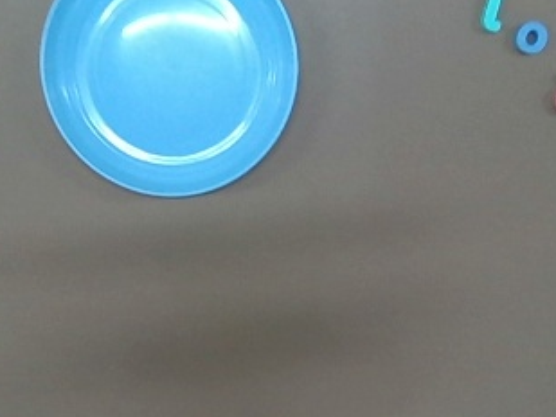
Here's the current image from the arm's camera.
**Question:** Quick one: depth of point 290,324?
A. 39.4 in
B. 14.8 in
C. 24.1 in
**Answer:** C

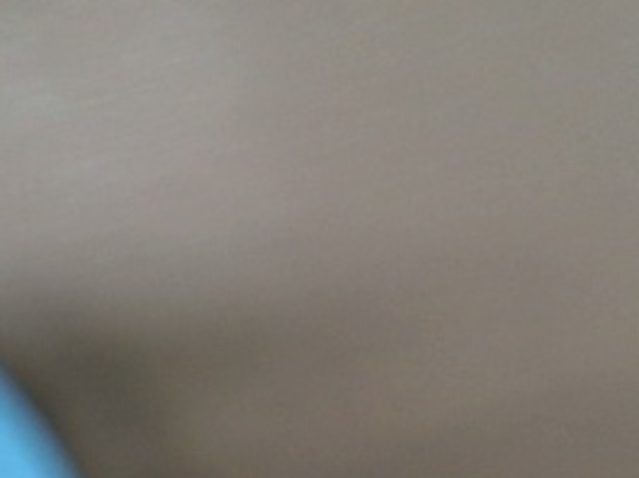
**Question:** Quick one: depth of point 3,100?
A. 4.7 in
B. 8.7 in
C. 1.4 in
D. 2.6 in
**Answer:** B

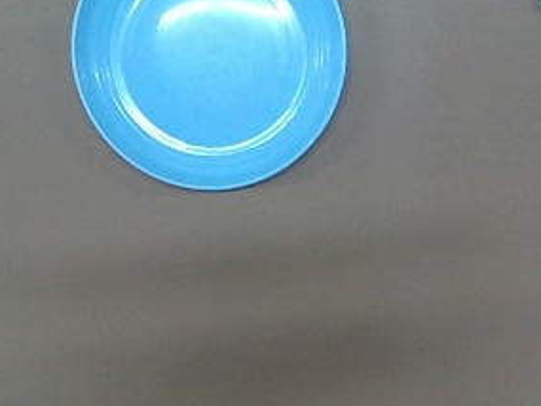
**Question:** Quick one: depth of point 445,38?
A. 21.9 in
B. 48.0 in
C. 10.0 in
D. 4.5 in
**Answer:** A

